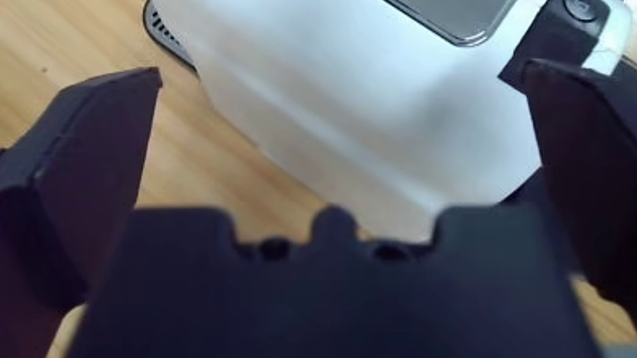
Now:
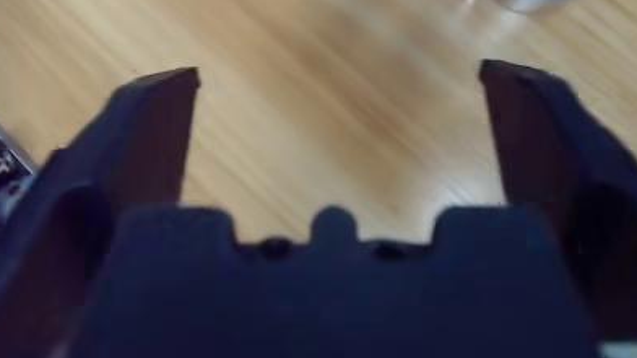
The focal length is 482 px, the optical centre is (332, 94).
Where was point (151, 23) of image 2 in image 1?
hidden
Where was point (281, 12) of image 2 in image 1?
hidden
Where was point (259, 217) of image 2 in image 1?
out of view
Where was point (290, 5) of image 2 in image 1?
hidden
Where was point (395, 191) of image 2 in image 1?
out of view
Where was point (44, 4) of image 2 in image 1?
out of view
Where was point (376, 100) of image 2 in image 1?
out of view
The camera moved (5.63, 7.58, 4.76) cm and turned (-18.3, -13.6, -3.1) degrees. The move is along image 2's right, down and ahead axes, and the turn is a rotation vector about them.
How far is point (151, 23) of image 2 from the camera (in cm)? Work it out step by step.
In image 1: hidden, so can't triangulate
Estimated depth ≈ 32.4 cm
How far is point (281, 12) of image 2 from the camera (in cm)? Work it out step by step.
In image 1: hidden, so can't triangulate
Estimated depth ≈ 31.2 cm
